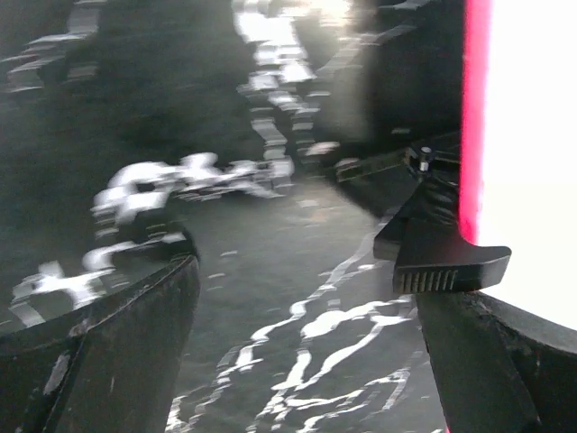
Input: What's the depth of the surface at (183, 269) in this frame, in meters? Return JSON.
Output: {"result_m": 0.135}
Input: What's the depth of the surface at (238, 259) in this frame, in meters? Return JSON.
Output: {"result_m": 0.159}
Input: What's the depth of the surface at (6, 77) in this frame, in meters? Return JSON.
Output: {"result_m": 0.113}
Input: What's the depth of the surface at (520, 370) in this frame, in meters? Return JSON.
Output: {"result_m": 0.071}
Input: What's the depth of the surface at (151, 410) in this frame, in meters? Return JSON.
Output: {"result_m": 0.108}
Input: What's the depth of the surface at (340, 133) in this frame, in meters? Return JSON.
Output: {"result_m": 0.136}
